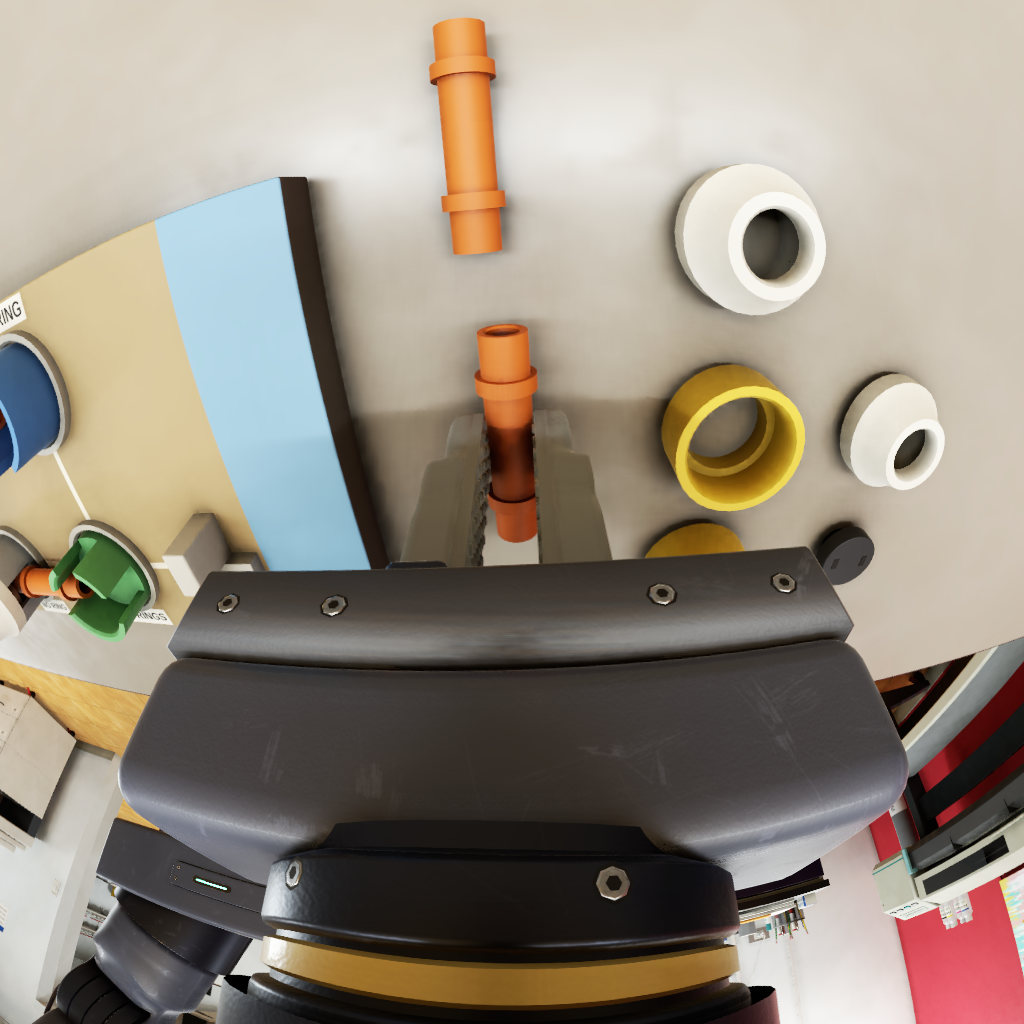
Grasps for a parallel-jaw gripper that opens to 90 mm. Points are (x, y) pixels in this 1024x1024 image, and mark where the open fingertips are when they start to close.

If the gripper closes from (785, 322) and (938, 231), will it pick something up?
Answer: No

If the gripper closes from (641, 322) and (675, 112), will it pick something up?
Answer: No

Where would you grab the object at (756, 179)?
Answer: [[715, 336], [756, 136]]

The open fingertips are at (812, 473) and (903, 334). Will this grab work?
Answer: No

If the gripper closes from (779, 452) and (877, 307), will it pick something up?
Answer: No

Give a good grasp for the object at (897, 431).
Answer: [[832, 487], [925, 359]]

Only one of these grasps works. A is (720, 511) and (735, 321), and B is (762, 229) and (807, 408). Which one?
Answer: A

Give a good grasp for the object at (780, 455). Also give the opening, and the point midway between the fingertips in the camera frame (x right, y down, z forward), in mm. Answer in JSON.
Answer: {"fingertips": [[649, 481], [794, 368]], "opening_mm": 72, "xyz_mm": [79, -32, 174]}

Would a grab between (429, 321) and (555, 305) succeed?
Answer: No

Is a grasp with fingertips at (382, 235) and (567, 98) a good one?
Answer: Yes

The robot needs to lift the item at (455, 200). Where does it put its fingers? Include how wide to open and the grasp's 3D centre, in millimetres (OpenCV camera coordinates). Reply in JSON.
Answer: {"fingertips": [[408, 145], [532, 132]], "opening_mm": 38, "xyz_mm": [-13, -112, 119]}

